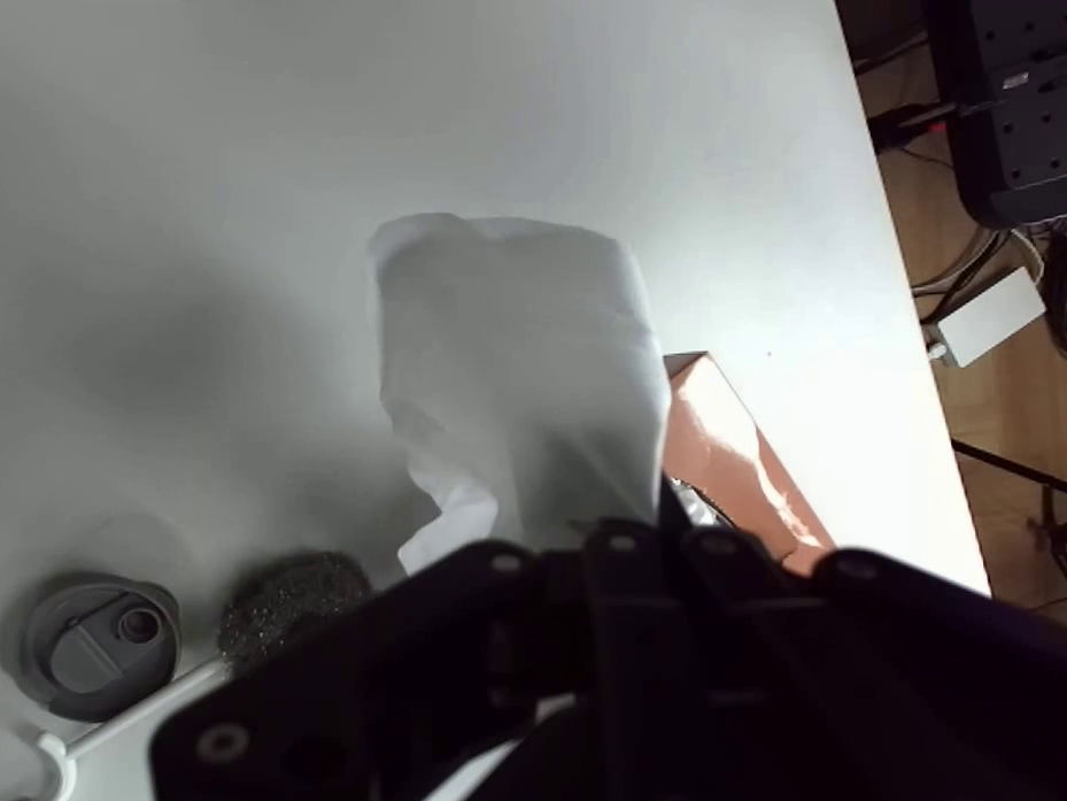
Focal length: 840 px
> Hey, how wide's the grey lid, in cm? Round it.
Around 9 cm
> Estimate how far from the lens the grey lid is. Use cm. Round it.
Around 48 cm
